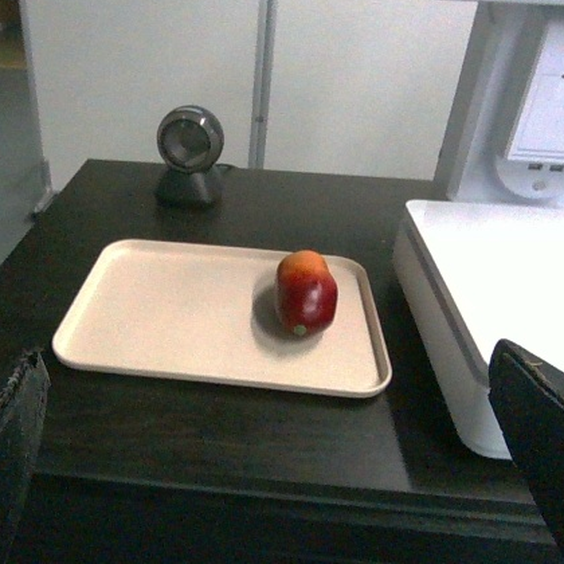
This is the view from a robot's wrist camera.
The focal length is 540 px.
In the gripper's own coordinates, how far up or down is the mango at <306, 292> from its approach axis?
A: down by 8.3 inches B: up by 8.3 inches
A
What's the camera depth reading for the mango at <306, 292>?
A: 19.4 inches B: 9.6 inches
A
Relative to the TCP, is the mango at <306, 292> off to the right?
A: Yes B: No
A
